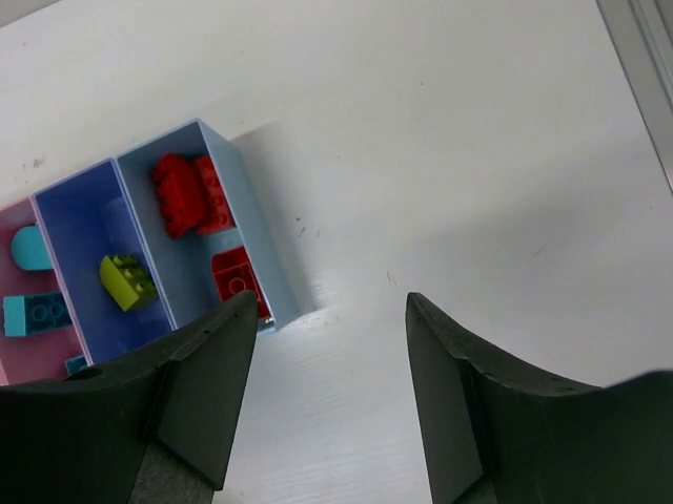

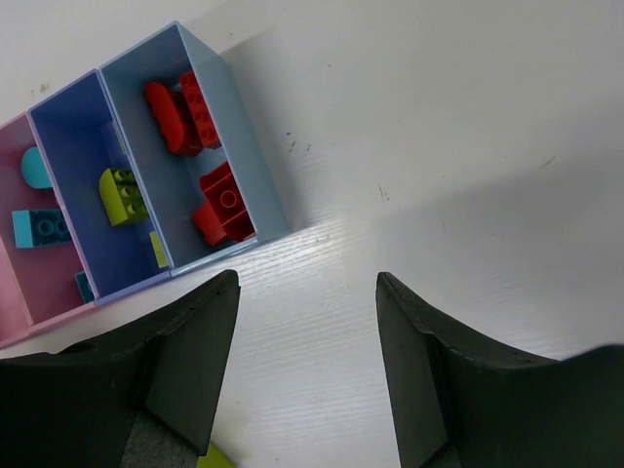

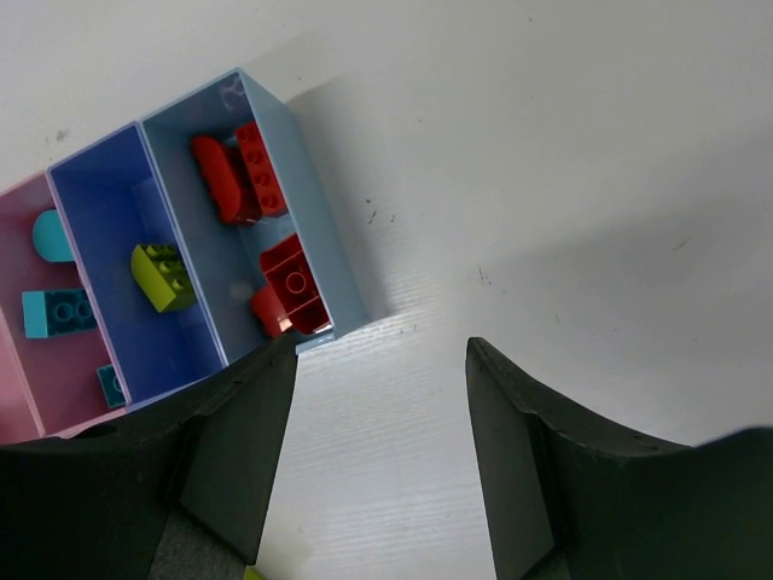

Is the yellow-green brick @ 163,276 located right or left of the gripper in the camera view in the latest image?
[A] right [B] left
B
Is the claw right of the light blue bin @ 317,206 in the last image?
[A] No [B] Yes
B
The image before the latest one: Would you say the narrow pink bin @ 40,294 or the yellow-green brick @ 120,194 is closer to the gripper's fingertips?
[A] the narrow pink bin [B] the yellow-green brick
B
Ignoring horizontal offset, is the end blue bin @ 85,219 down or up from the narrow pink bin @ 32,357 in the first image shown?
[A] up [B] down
A
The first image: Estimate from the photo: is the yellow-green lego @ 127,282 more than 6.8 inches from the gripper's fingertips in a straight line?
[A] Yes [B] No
A
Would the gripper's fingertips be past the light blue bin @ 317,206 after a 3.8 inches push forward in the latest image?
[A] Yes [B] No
B
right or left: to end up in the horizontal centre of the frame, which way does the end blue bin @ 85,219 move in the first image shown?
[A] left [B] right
B
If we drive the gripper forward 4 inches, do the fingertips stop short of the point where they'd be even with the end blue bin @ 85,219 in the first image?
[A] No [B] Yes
B
